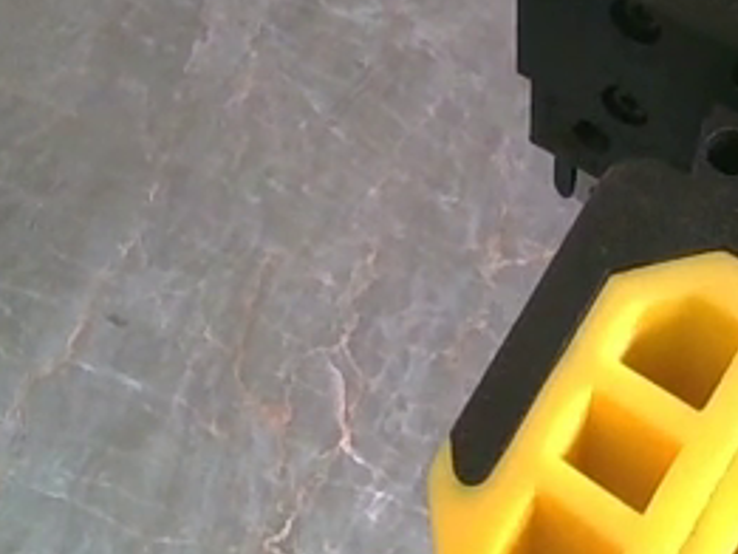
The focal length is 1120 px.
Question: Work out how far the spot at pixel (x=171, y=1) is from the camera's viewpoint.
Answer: 0.476m

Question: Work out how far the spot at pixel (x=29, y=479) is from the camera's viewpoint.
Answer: 0.346m

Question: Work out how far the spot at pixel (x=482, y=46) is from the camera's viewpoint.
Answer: 0.566m

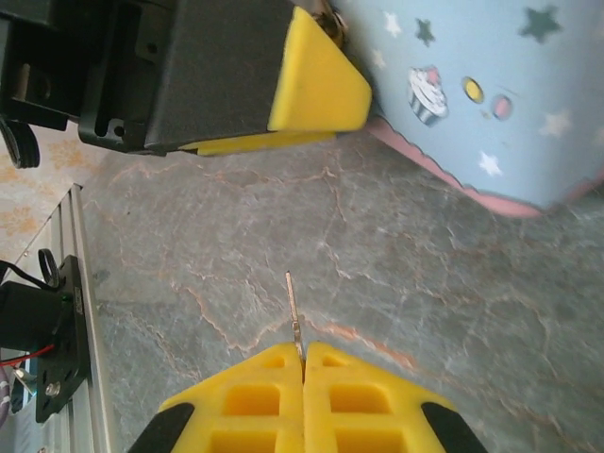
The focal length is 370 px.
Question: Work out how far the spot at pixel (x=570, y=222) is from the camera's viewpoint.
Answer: 0.144m

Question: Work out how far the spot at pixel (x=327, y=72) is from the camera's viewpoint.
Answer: 0.112m

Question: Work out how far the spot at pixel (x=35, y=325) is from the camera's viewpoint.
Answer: 0.356m

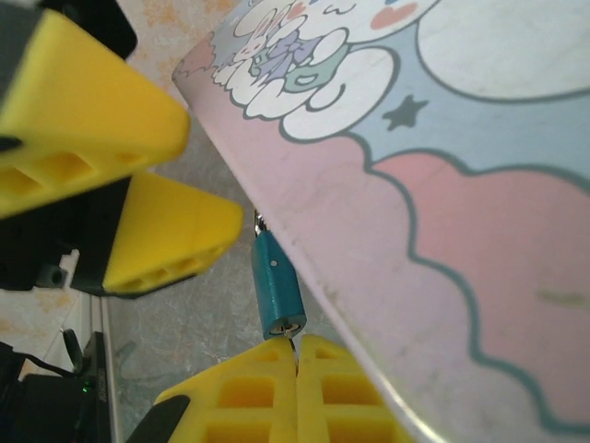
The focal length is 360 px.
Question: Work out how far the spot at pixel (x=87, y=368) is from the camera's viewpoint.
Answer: 0.390m

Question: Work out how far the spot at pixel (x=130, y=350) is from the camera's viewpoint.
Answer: 0.350m

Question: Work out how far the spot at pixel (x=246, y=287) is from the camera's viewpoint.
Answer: 0.239m

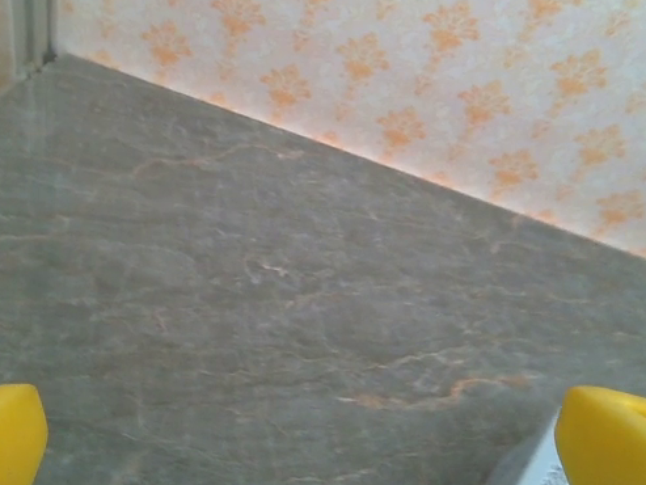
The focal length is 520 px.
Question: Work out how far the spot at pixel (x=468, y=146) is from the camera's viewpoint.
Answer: 0.605m

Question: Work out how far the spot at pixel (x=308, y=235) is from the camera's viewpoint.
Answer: 0.472m

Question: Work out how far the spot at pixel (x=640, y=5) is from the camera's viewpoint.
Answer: 0.491m

